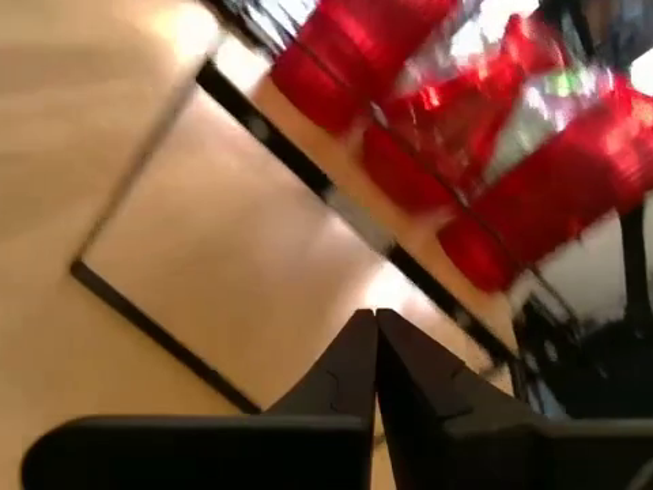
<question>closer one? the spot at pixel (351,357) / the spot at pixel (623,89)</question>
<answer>The spot at pixel (351,357)</answer>
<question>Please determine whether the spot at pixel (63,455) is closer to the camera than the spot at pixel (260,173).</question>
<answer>Yep</answer>
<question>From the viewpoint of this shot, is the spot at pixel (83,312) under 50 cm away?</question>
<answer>Yep</answer>
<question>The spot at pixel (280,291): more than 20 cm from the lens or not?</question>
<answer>Yep</answer>
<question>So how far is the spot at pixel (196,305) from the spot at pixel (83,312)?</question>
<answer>7.3 cm</answer>
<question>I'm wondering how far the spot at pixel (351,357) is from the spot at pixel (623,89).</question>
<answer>20.5 cm</answer>
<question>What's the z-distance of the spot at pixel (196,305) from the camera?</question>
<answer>30.0 cm</answer>
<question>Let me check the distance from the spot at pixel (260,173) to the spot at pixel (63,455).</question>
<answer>46.3 cm</answer>
